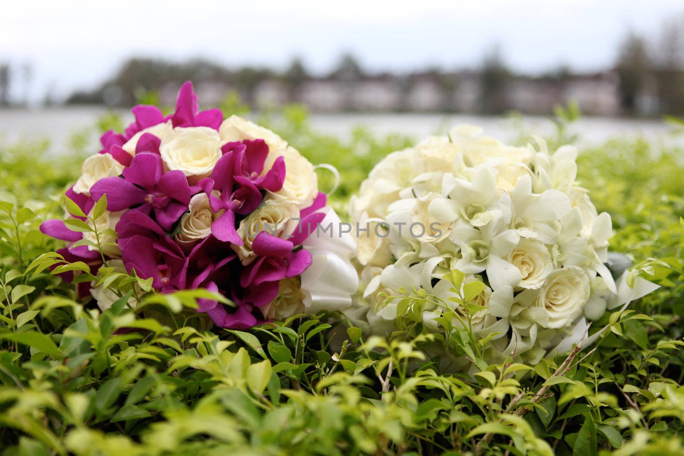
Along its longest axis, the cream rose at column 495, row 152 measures 2.3 inches.
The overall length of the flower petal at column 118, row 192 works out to 1.6 inches.
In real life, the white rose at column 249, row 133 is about 2.2 inches long.
